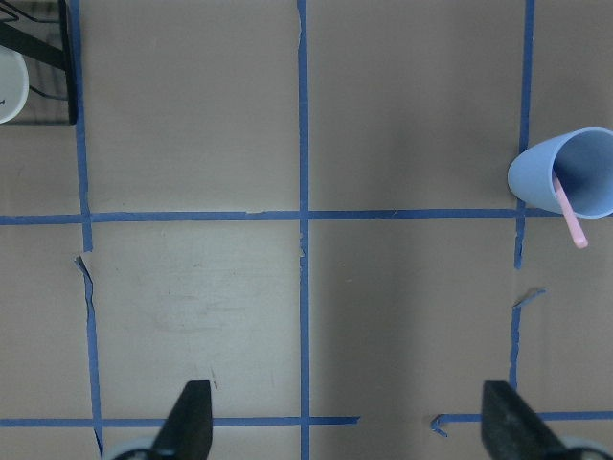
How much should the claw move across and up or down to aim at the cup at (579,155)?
Shift 25.2 cm right and 10.0 cm up.
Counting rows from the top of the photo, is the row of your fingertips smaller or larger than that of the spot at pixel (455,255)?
The row number is larger for the fingertips.
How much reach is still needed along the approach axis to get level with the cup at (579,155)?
Roughly 29.2 cm.
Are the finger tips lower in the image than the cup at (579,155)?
Yes.
